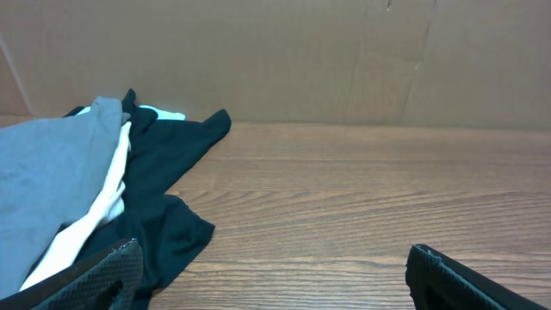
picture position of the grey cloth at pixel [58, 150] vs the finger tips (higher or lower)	Higher.
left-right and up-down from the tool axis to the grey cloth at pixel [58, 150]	Left by 0.266 m, down by 0.070 m.
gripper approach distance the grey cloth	0.234 m.
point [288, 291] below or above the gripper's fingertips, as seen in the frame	Below.
